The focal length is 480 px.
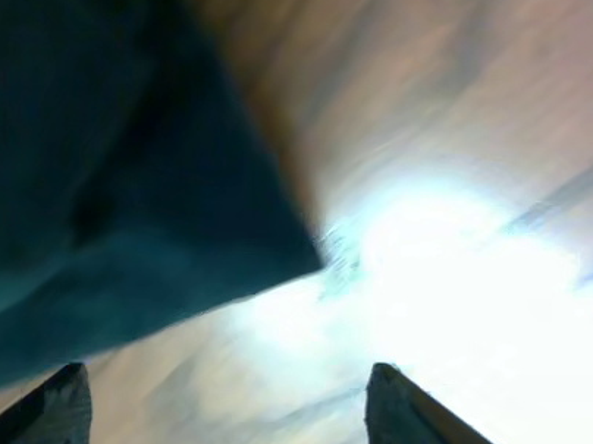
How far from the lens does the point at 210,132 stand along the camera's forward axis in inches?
4.29

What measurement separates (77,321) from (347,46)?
101 mm

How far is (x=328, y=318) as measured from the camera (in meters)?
0.13

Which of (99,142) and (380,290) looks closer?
(99,142)

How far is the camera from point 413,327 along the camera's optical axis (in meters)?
0.14

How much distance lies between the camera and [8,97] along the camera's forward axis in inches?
4.03

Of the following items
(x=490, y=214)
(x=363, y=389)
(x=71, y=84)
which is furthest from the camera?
(x=363, y=389)

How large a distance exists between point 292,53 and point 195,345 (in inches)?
3.25

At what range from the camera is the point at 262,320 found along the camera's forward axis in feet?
0.43

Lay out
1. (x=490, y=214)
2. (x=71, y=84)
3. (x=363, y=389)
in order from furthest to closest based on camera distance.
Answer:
(x=363, y=389)
(x=490, y=214)
(x=71, y=84)

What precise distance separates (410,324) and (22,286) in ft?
0.35

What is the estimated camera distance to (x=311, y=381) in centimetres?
14.2

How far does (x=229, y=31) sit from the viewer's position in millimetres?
104

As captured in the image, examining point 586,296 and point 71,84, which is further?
point 586,296

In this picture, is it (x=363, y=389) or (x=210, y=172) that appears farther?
(x=363, y=389)

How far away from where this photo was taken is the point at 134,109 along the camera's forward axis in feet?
0.35

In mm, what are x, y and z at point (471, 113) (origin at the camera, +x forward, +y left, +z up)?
(113, -38, 24)

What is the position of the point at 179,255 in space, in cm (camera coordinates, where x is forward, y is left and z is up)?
(12.0, 3.0, -0.9)

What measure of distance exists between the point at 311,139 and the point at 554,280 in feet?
0.23

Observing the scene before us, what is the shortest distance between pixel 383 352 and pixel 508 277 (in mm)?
38

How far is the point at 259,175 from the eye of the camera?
0.371 ft

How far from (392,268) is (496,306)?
30mm

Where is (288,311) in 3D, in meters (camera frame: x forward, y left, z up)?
(0.131, 0.003, -0.024)
